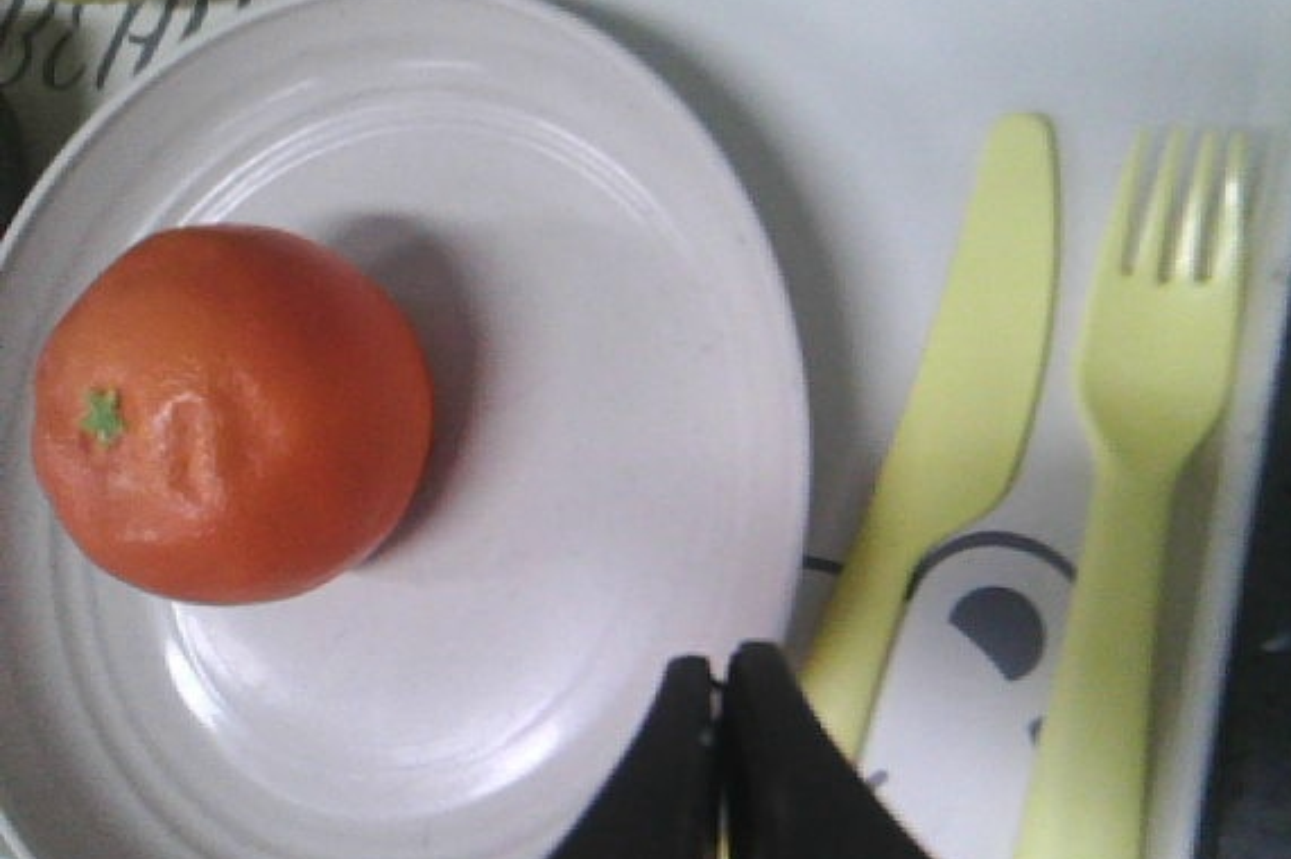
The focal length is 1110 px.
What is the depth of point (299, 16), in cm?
24.5
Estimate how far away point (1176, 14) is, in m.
0.201
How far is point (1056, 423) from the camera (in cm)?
19.9
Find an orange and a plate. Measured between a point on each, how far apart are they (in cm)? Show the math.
Orange: pixel (234, 435), depth ≈ 18.7 cm
Plate: pixel (283, 796), depth ≈ 24.2 cm
Difference across the image ≈ 7.9 cm
Depth difference = 24.2 − 18.7 = 5.5 cm
Straight-line distance = √(difference across the image² + depth difference²) = √(7.9² + 5.5²) = 9.6 cm
